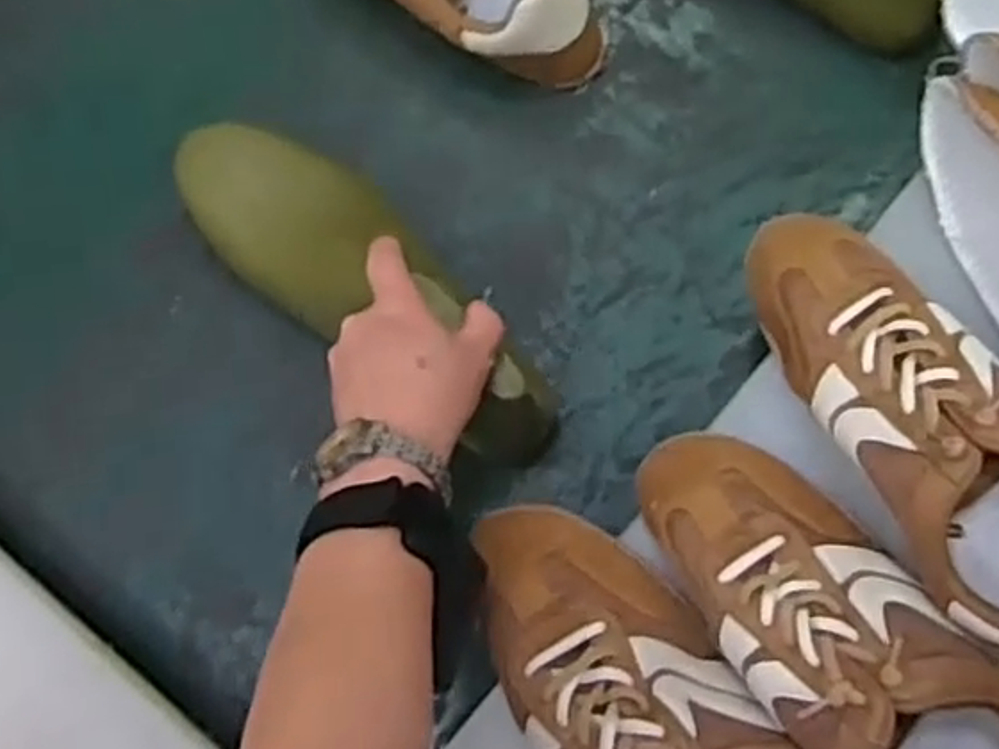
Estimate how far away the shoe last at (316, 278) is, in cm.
64.5
